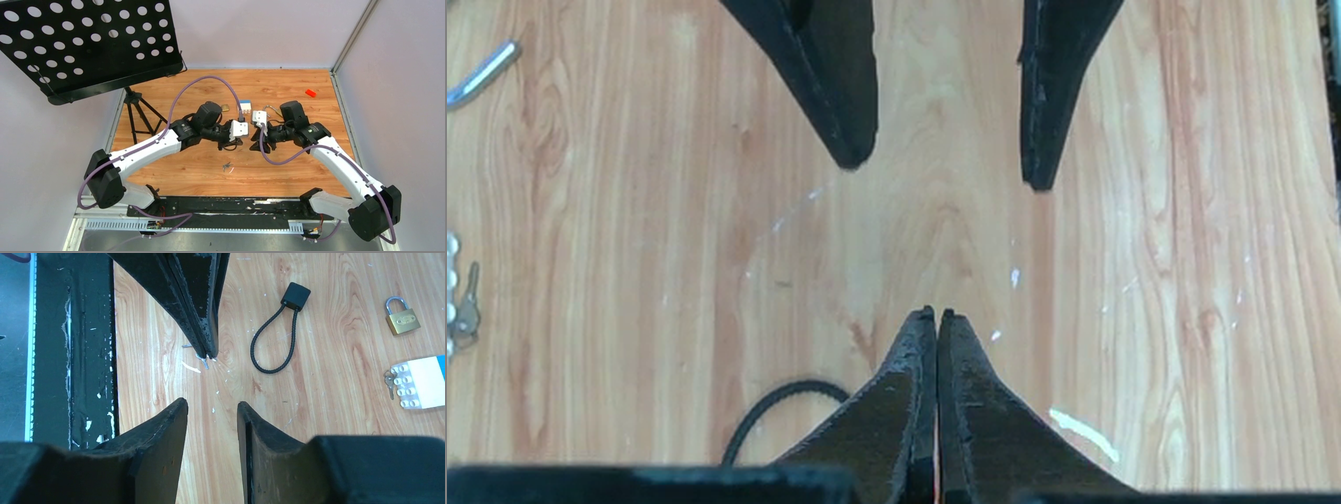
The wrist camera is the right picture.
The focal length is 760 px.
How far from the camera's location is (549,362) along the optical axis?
362 mm

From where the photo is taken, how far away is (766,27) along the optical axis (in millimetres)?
116

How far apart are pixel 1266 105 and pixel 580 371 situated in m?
0.33

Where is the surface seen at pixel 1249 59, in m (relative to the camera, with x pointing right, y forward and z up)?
(0.157, 0.323, 0.086)

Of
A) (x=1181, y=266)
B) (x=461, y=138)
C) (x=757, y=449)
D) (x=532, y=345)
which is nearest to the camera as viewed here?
(x=1181, y=266)

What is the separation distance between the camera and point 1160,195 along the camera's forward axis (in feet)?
1.05

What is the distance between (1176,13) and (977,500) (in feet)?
1.05

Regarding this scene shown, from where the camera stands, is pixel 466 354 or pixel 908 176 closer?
pixel 908 176

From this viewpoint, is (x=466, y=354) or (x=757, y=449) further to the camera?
(x=466, y=354)

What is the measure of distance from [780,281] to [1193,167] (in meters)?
0.19

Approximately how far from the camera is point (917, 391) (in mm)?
101

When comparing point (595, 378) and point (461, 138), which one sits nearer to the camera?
point (595, 378)

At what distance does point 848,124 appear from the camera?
0.14 metres

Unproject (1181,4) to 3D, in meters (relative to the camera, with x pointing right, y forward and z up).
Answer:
(0.130, 0.332, 0.112)

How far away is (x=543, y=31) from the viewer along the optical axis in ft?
1.28

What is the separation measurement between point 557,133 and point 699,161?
2.99 inches

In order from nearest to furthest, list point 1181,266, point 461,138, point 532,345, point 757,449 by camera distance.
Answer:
point 1181,266, point 757,449, point 532,345, point 461,138

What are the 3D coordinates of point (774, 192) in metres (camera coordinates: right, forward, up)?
(-0.054, 0.354, 0.028)

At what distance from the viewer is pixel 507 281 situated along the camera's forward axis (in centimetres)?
37.2

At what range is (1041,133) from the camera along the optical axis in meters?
0.13

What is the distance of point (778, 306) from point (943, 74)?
129mm

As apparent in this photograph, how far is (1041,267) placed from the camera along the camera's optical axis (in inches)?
12.85

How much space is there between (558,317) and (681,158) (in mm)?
93
